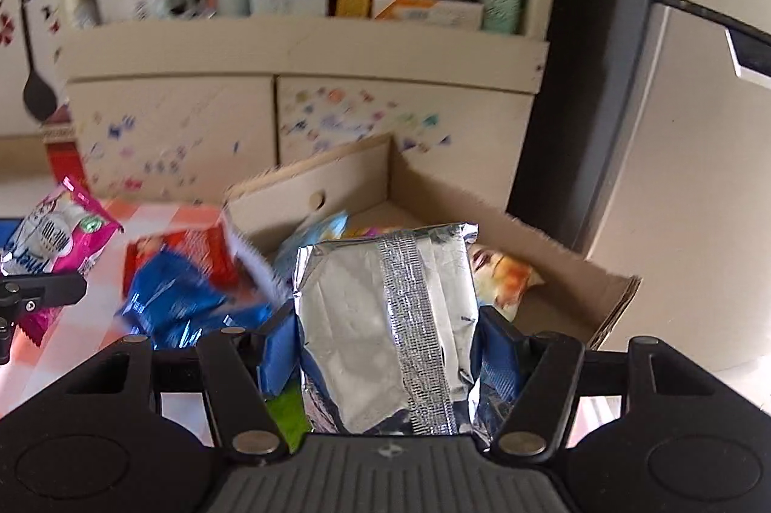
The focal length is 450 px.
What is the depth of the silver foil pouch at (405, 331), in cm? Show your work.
Physical size ≈ 4.8 cm
Endpoints: (301, 337), (475, 328)
Size in the image = √((475 − 301)² + (337 − 328)²) = 174 px
Depth = focal length × physical size / size in the image = 450 × 4.8 / 174 = 12.4 cm
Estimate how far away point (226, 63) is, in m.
0.41
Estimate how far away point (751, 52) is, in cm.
30.0
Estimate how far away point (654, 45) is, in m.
0.32
